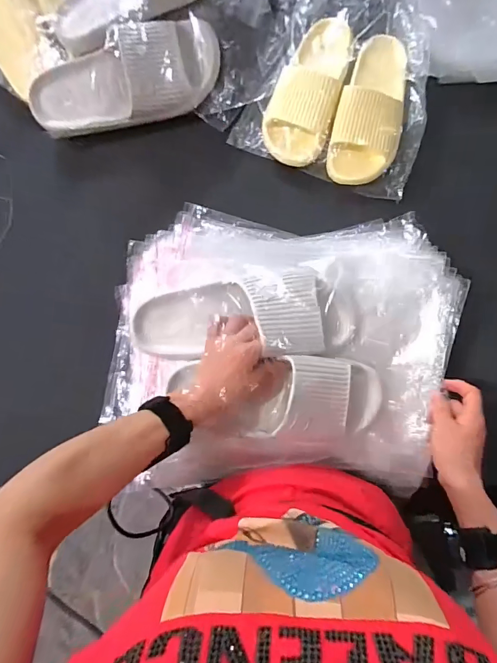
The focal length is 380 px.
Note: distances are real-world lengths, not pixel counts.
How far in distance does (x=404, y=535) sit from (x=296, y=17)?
2.480 feet

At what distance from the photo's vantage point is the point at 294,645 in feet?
0.557

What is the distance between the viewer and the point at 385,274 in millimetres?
484

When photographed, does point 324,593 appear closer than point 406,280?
Yes

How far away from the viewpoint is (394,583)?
0.190m

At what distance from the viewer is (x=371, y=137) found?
583 mm

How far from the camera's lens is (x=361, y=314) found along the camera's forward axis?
0.495 metres

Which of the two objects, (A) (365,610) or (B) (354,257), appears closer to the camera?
(A) (365,610)

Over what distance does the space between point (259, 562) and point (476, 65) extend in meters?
0.757

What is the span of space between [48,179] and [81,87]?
0.149 meters

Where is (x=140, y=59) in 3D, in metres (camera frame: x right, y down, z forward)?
(-0.144, -0.377, 0.563)

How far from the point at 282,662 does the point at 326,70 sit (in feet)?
2.366

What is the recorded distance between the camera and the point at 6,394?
699mm

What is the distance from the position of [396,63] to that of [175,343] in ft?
1.810

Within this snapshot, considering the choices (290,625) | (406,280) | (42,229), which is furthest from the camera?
(42,229)

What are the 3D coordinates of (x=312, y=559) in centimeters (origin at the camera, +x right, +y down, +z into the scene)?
(3.7, 12.8, 20.9)

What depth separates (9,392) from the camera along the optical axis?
27.53 inches

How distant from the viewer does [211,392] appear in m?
0.416

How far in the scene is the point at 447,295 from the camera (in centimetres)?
47.0

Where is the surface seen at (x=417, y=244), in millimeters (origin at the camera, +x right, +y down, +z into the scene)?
(220, -111, 477)

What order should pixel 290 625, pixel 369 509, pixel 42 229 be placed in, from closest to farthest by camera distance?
pixel 290 625 → pixel 369 509 → pixel 42 229

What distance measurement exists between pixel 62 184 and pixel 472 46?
69.3 centimetres

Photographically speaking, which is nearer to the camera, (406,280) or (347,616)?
(347,616)
